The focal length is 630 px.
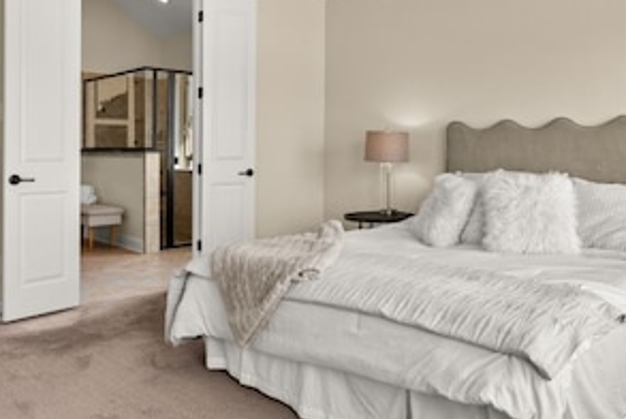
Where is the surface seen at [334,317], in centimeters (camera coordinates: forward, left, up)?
(246, -10, -41)

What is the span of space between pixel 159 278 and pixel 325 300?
3.43 meters

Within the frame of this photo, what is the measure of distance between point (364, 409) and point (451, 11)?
11.3 ft

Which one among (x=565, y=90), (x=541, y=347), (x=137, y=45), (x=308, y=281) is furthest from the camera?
(x=137, y=45)

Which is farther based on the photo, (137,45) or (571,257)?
(137,45)

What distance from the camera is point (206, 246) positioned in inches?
206

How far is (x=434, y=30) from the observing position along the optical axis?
16.2ft

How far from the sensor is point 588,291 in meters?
2.05

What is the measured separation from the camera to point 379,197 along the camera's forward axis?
5.56 meters

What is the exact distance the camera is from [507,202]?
10.8ft

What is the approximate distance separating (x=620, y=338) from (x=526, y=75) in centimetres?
259

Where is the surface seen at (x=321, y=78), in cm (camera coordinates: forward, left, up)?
(595, -11, 126)

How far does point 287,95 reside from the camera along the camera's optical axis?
5729 millimetres

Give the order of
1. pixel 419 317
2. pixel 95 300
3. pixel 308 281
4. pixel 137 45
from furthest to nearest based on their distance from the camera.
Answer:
pixel 137 45 → pixel 95 300 → pixel 308 281 → pixel 419 317

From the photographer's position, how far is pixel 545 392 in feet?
5.81

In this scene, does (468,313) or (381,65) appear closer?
(468,313)

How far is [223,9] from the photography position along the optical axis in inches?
204

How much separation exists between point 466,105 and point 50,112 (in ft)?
9.54

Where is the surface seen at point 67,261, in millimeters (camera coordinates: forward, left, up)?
(4587, 1601, -329)

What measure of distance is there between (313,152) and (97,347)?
112 inches

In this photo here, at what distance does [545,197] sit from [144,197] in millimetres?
5009

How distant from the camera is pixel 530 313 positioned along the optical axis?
6.29 feet

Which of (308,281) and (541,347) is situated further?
(308,281)
